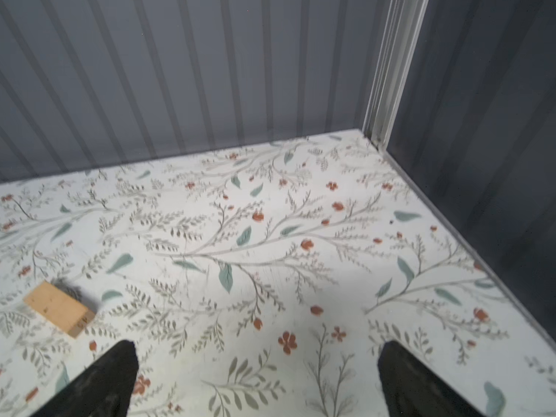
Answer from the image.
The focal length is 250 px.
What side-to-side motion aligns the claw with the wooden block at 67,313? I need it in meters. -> 0.184 m to the left
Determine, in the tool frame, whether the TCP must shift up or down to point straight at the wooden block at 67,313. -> down
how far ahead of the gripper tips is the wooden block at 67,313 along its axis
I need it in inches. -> 4.5 in
